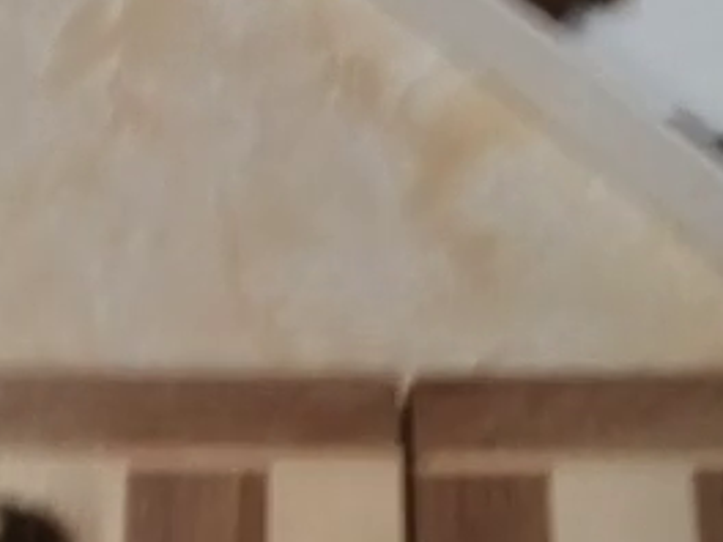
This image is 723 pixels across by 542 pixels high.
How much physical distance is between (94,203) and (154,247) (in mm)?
19

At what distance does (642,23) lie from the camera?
0.36 m

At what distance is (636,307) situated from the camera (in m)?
0.33

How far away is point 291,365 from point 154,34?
96 millimetres

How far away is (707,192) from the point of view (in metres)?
0.31

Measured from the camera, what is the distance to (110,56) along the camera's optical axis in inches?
13.87

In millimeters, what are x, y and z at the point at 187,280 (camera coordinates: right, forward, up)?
(-41, 330, -2)

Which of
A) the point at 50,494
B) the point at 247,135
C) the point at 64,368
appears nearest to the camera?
the point at 50,494

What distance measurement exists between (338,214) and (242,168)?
27 mm

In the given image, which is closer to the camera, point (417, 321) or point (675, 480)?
point (675, 480)

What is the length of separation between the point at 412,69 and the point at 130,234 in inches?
3.26

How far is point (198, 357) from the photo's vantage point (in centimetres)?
32.4

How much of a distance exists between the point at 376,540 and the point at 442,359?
5.6 centimetres

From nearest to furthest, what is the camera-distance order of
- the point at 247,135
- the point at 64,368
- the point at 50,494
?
the point at 50,494 < the point at 64,368 < the point at 247,135

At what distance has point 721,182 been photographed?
30.7 centimetres

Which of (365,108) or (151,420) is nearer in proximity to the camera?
(151,420)

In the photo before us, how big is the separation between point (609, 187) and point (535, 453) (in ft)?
0.27

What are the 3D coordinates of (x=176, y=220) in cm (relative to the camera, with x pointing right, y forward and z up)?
(-4.5, 33.6, 1.2)

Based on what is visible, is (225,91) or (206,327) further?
(225,91)

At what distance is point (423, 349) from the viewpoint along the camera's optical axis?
1.070 feet

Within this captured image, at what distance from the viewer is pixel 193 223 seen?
33.6 centimetres

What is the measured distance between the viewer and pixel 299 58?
353mm

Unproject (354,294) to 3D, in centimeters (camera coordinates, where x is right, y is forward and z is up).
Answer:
(-0.2, 33.0, -0.5)
